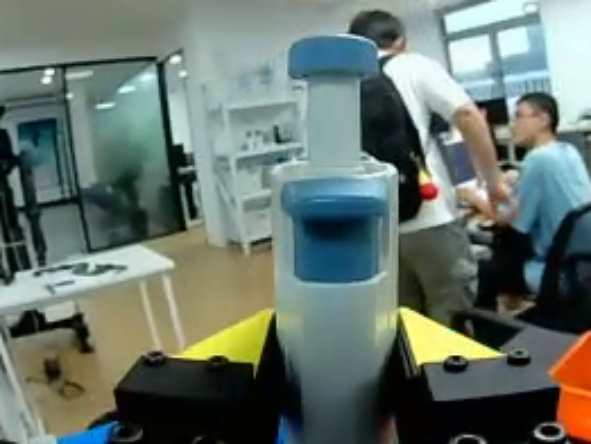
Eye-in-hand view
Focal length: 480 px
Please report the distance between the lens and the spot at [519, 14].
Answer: 16.0 feet
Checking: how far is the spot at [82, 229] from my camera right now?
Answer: 17.8 feet
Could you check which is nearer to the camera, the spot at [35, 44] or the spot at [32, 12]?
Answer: the spot at [32, 12]
